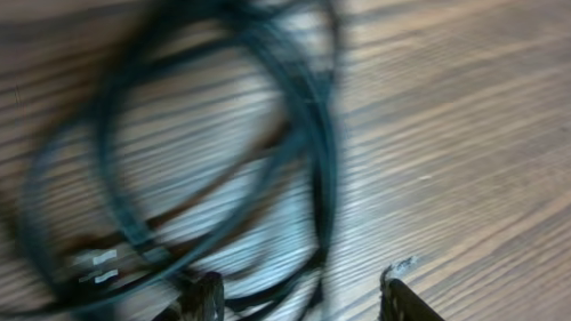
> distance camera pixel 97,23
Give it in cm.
11.7 centimeters
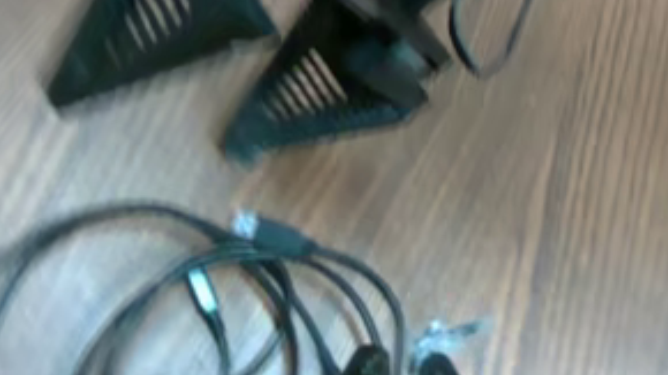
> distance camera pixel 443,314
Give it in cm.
43.8 centimeters
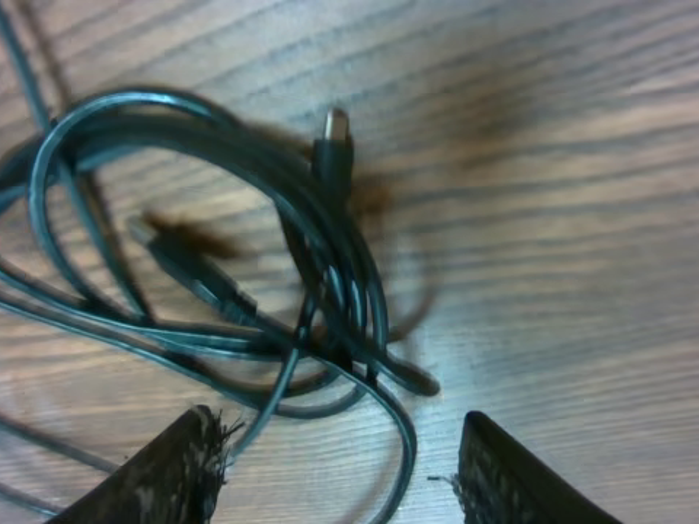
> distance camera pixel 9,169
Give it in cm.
14.8 centimeters
